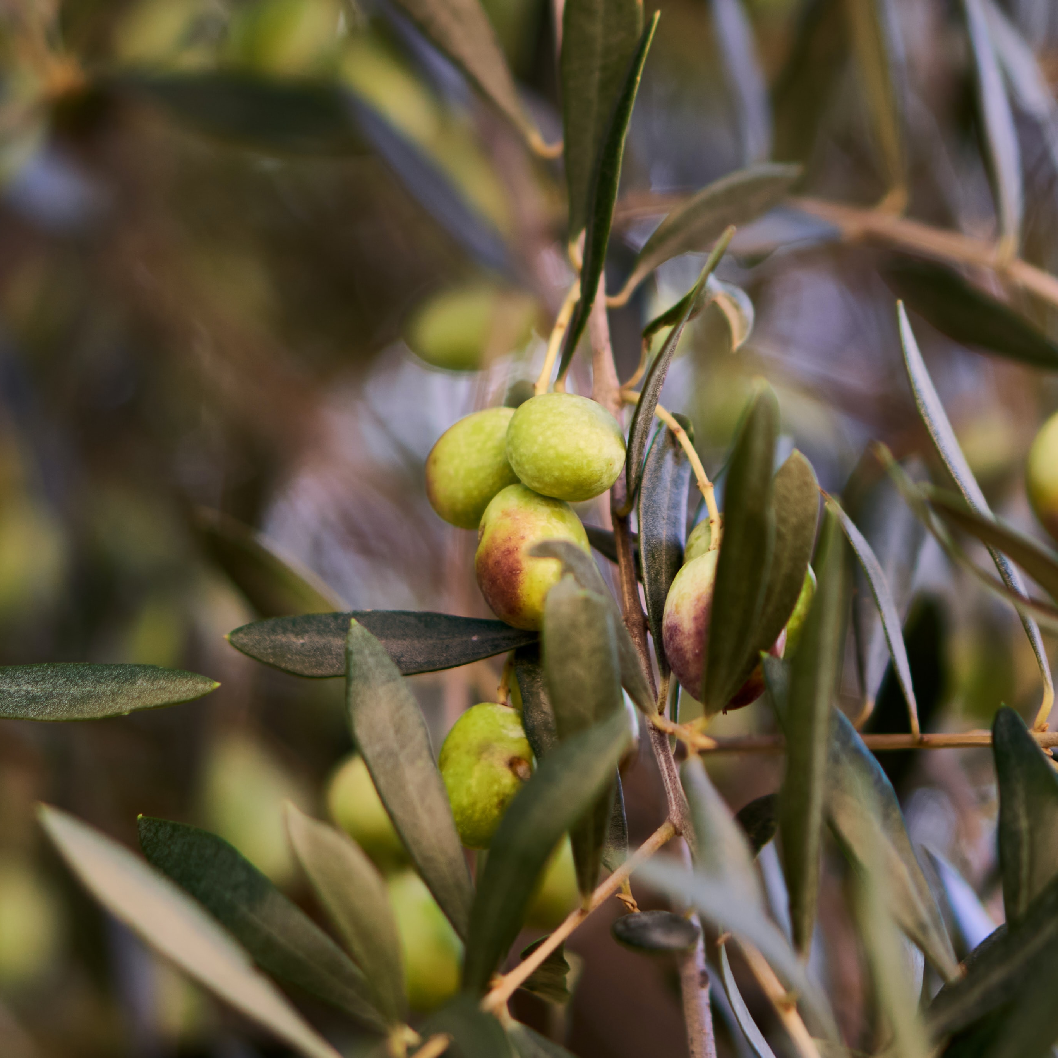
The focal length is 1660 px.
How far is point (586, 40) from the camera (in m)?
0.250
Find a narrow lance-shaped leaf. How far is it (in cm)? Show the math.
Position in the image: (813, 731)
Edges: (794, 944), (831, 503)
Size in pixels = √((831 − 794)² + (944 − 503)²) = 443 px
True size ≈ 5.2 cm
Distance from the camera = focal length × true size ÷ size in pixels = 1660 × 5.2 ÷ 443 = 19.5 cm
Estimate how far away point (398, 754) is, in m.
0.212
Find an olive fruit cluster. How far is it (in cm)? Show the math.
Position in the image: (522, 489)
Edges: (487, 603), (555, 392)
Size in pixels = √((555 − 487)² + (603 − 392)²) = 222 px
True size ≈ 3.1 cm
Distance from the camera = focal length × true size ÷ size in pixels = 1660 × 3.1 ÷ 222 = 23.2 cm
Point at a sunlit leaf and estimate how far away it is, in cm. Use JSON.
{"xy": [181, 933], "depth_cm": 18.5}
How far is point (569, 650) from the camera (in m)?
0.199
